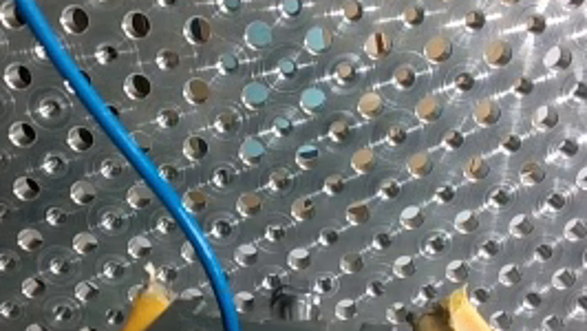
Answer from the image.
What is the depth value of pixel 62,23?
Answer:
Pixel 62,23 appears at a camera distance of 22.6 cm.
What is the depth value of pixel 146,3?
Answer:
Pixel 146,3 appears at a camera distance of 22.4 cm.
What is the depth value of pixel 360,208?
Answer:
Pixel 360,208 appears at a camera distance of 24.7 cm.
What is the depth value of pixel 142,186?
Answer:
Pixel 142,186 appears at a camera distance of 24.2 cm.
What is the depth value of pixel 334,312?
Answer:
Pixel 334,312 appears at a camera distance of 25.6 cm.
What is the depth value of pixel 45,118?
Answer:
Pixel 45,118 appears at a camera distance of 23.5 cm.
